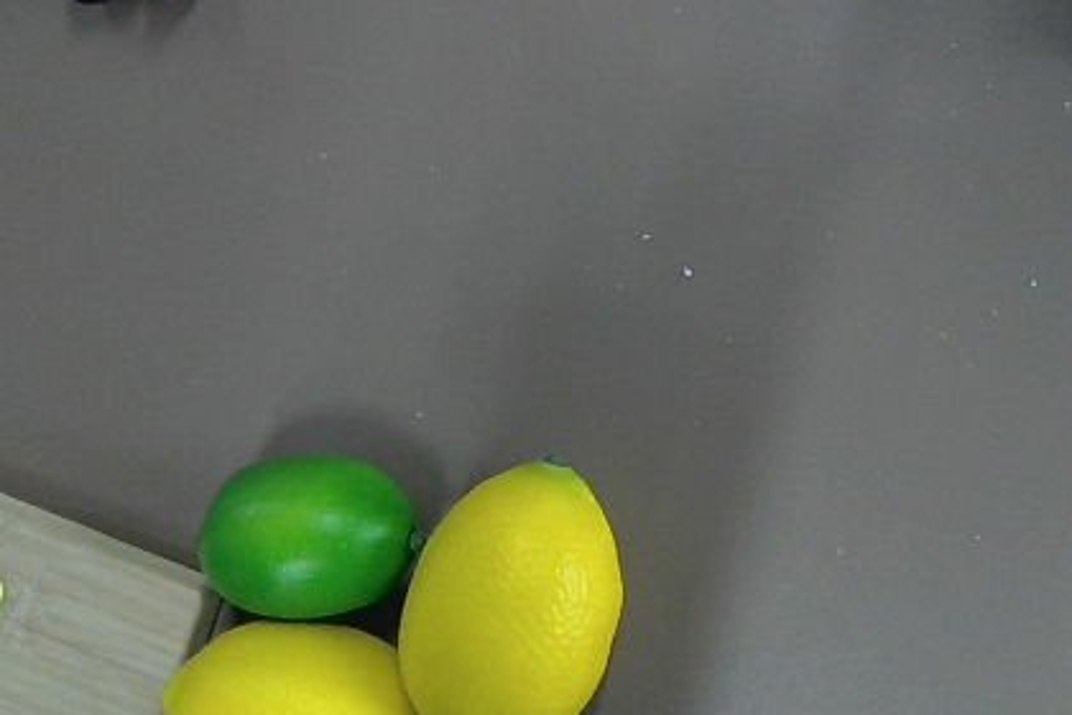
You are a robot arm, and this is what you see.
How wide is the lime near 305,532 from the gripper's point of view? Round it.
Approx. 7 centimetres
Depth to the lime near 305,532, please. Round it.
Approx. 37 centimetres
